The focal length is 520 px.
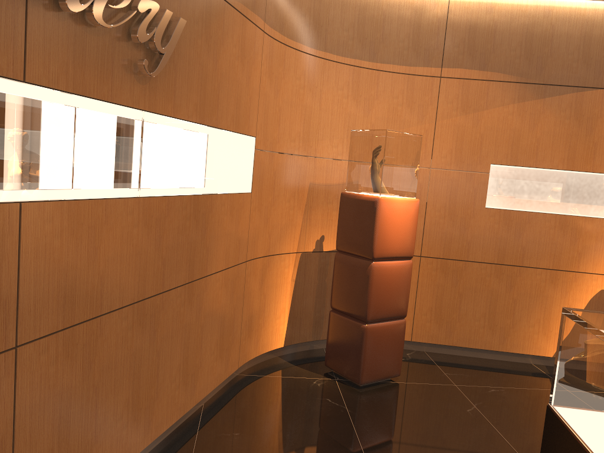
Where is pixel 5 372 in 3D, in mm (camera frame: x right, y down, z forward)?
(-1028, 505, 1811)

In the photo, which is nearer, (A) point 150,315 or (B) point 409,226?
(A) point 150,315

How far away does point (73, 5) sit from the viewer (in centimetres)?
185

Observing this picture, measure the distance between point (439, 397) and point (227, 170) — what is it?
2.36m

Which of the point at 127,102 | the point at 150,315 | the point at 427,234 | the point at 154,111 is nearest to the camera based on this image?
the point at 127,102

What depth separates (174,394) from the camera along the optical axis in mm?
3039

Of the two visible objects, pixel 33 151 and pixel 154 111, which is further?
pixel 154 111

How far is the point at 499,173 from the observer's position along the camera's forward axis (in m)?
4.82

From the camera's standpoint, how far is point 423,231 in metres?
4.94

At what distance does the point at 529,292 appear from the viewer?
4.89 metres

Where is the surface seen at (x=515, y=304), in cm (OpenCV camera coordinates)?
(200, 73, 491)

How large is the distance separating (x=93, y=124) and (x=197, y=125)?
35.1 inches

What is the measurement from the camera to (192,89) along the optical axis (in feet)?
9.32

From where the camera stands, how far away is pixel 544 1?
463cm

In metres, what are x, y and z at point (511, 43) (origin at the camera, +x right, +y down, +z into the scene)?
(1.88, -1.64, 4.69)

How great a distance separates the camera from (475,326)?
4969 millimetres

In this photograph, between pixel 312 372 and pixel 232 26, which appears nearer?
pixel 232 26

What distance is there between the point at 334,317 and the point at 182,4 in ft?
8.60

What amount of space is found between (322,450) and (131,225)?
5.78 ft

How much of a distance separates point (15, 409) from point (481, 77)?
4.39 m

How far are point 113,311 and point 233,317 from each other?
1459 millimetres

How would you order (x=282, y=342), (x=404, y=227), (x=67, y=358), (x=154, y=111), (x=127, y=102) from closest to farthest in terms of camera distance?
1. (x=67, y=358)
2. (x=127, y=102)
3. (x=154, y=111)
4. (x=404, y=227)
5. (x=282, y=342)

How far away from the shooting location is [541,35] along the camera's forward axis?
15.3 feet
